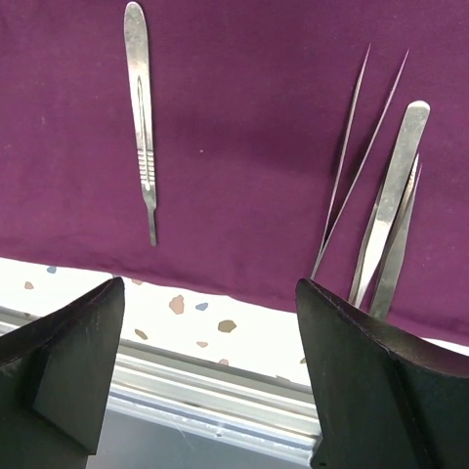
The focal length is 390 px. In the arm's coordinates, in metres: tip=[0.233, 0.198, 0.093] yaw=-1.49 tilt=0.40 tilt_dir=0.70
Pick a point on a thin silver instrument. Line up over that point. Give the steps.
Thin silver instrument: pixel (137, 38)
Going straight down, the gripper lands at: (245, 198)
Offset right in the picture ≈ -0.055 m
Offset up in the picture ≈ 0.080 m
Picture right, in the arm's axes = (cos(yaw), sin(yaw)) = (cos(-1.49), sin(-1.49)) = (0.081, -0.997)
Picture up, in the arm's axes = (-sin(yaw), cos(yaw)) = (0.997, 0.081)
Move = offset right · picture right + offset up · picture up = -0.055 · (0.081, -0.997) + 0.080 · (0.997, 0.081) = (0.075, 0.061) m
New position = tip + move = (0.233, 0.198) + (0.075, 0.061) = (0.308, 0.259) m
Length of the move = √(0.075² + 0.061²) = 0.097 m
Lined up before the move (within 0.02 m)? 0.097 ≥ 0.02, so no
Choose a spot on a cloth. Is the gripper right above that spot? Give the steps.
Cloth: pixel (13, 122)
Going straight down, the gripper lands at: (245, 198)
Offset right in the picture ≈ -0.140 m
Offset up in the picture ≈ 0.035 m
Picture right, in the arm's axes = (cos(yaw), sin(yaw)) = (cos(-1.49), sin(-1.49)) = (0.081, -0.997)
Picture up, in the arm's axes = (-sin(yaw), cos(yaw)) = (0.997, 0.081)
Move = offset right · picture right + offset up · picture up = -0.140 · (0.081, -0.997) + 0.035 · (0.997, 0.081) = (0.024, 0.142) m
New position = tip + move = (0.233, 0.198) + (0.024, 0.142) = (0.257, 0.340) m
Length of the move = √(0.024² + 0.142²) = 0.144 m
Lined up (within 0.02 m)? 0.144 ≥ 0.02, so no
